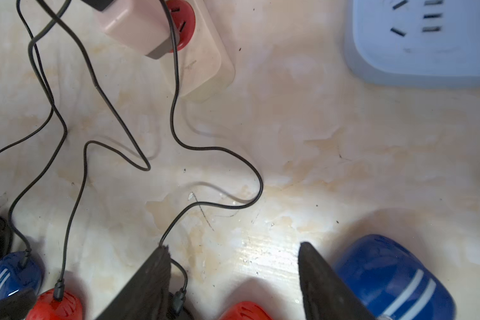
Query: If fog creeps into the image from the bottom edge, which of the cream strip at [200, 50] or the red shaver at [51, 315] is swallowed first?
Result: the red shaver
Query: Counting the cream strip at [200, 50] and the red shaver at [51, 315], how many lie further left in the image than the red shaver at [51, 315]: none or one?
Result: none
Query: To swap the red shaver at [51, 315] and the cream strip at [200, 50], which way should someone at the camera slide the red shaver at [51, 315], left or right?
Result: right
